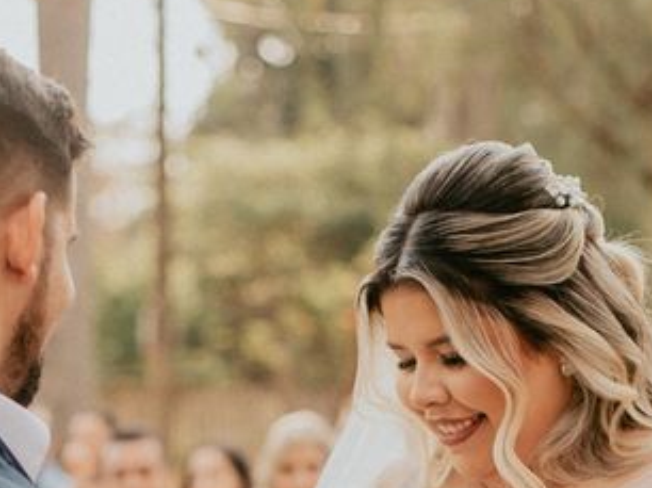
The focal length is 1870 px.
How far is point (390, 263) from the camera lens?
2.94m

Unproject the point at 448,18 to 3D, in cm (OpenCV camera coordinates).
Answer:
(109, -201, 1665)

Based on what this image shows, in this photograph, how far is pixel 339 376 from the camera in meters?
22.6

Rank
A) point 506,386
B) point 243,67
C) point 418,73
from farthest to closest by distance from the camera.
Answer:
point 243,67, point 418,73, point 506,386

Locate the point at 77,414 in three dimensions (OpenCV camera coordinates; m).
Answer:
(-1.31, 0.90, 9.82)

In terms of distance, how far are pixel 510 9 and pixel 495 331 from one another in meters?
13.5

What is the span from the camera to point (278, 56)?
1165 inches

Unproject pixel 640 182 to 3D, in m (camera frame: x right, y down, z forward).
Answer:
(2.80, -0.55, 16.77)

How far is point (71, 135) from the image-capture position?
1.90m

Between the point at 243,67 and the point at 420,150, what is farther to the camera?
the point at 243,67

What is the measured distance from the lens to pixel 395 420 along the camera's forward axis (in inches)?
130

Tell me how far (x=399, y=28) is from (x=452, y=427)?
14.5m

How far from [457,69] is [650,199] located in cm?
232

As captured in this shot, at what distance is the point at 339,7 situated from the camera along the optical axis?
17009 mm

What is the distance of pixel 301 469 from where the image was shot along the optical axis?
680 centimetres

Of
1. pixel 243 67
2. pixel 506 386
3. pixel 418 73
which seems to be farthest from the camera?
pixel 243 67

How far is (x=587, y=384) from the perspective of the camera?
2.85 m

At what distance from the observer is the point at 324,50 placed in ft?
64.4

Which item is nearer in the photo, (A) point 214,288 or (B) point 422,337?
(B) point 422,337

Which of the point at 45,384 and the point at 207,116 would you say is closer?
the point at 45,384

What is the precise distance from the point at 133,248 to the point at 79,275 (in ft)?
67.7

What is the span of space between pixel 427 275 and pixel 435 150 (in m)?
17.7

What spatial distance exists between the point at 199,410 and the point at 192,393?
0.24 metres
